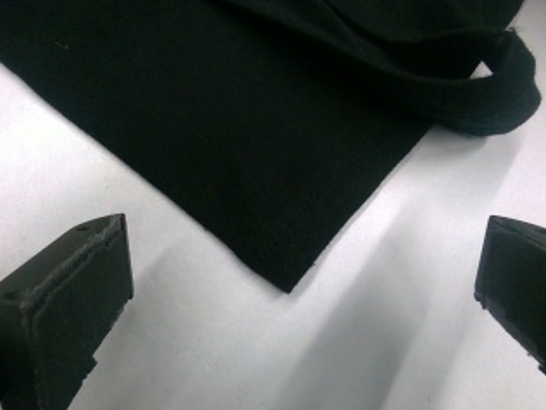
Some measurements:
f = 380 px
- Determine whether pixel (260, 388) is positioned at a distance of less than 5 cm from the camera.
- no
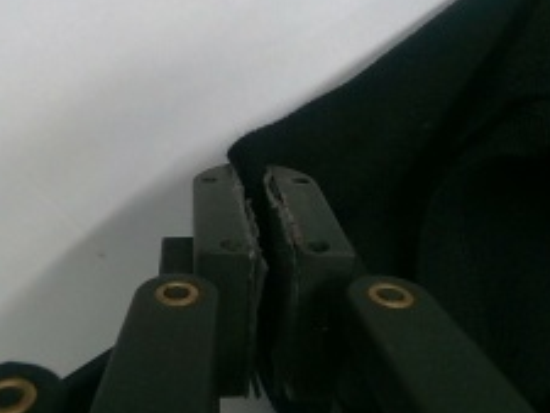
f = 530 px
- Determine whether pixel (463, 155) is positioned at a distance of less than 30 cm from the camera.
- yes
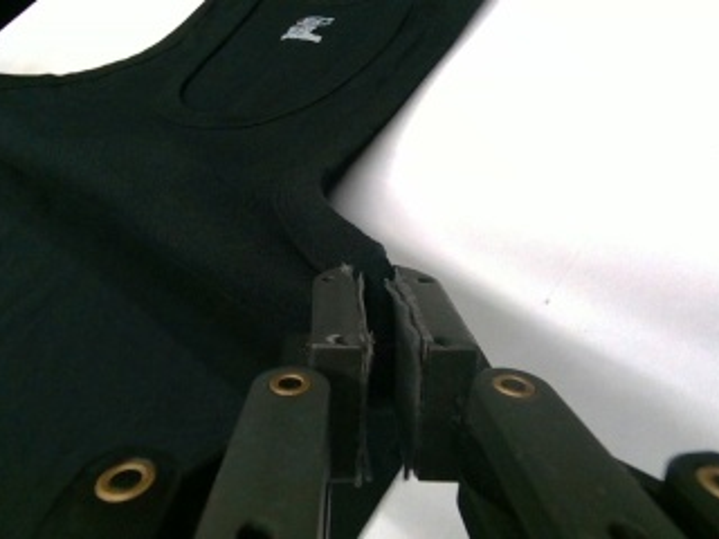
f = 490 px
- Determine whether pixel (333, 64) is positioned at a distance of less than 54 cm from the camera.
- yes
